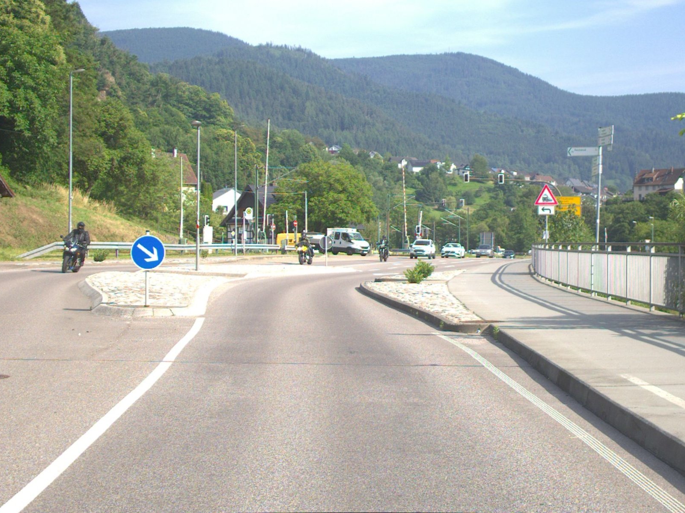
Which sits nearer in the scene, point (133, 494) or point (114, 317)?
point (133, 494)

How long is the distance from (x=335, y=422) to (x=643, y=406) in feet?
8.06

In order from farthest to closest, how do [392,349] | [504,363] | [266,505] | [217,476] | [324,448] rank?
1. [392,349]
2. [504,363]
3. [324,448]
4. [217,476]
5. [266,505]

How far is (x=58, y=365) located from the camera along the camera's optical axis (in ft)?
52.5

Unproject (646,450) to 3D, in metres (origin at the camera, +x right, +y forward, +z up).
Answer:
(2.16, 10.42, -1.37)

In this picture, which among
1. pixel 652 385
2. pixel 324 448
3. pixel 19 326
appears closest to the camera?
pixel 324 448

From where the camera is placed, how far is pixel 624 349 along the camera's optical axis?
56.1 feet

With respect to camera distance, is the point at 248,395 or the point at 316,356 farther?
the point at 316,356

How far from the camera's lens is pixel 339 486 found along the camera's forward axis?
28.8 ft

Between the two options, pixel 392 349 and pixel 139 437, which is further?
pixel 392 349

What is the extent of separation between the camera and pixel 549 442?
35.2ft

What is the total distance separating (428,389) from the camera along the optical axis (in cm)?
1446

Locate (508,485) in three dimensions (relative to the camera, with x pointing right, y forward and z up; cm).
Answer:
(100, 884, -138)

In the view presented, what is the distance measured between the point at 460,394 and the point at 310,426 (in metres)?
3.05

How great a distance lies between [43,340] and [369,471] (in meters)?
10.7

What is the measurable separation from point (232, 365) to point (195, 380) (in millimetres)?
1751

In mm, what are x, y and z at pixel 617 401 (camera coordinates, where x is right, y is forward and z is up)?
(2267, 12076, -1186)

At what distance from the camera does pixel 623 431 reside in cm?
1141

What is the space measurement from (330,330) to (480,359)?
502cm

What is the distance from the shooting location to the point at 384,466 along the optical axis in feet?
31.1

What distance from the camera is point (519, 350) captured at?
19.4m

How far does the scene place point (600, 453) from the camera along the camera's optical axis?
10.2 m

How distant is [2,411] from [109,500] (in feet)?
13.4
